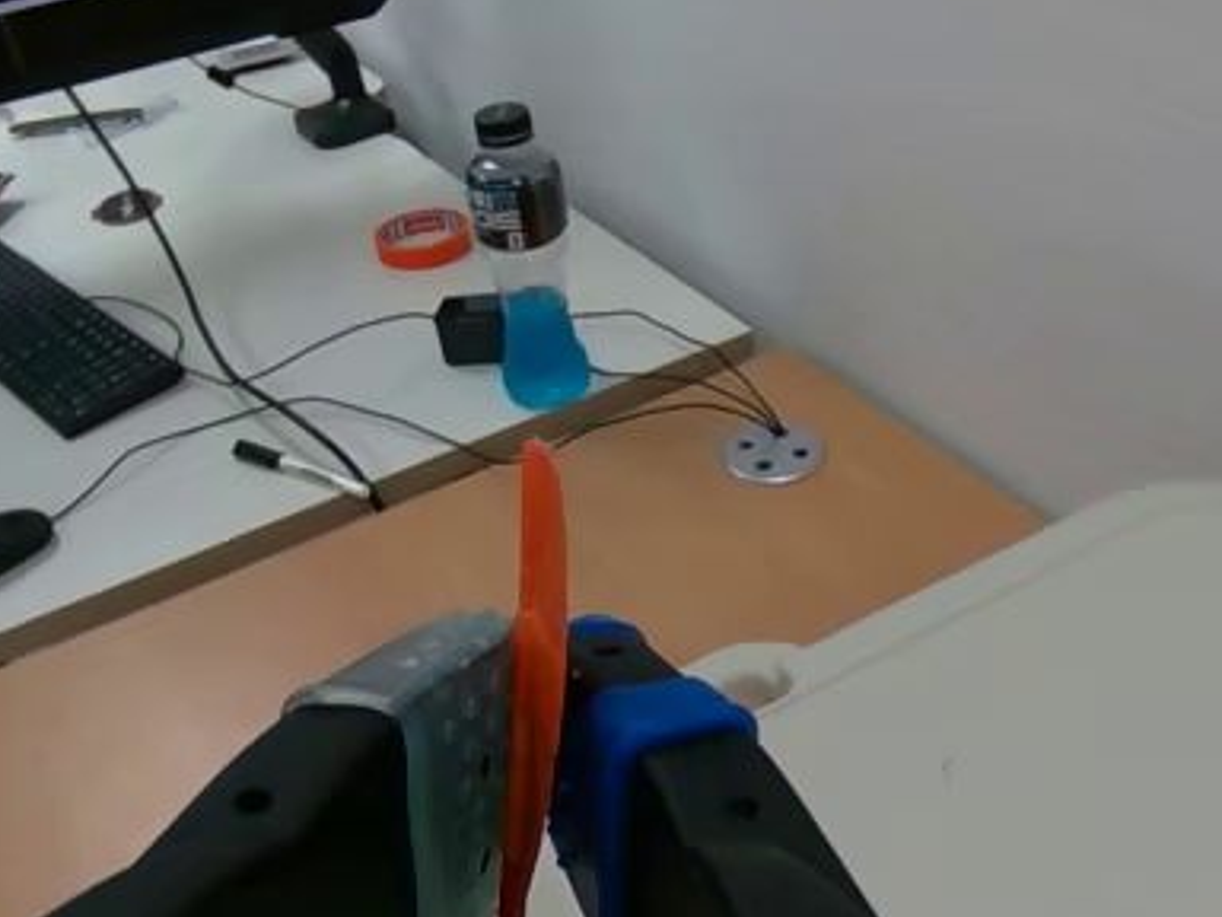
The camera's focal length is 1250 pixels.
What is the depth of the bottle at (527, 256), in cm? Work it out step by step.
Real size ≈ 23.0 cm
Edge pixels: (498, 103), (556, 406)
Size in pixels = sqrt((556 - 498)^2 + (406 - 103)^2) = 309 px
Depth = focal length * real size / size in pixels = 1250 * 23.0 / 309 = 93.0 cm
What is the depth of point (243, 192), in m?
1.355
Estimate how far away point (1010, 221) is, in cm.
76.1
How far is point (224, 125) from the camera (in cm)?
150.9
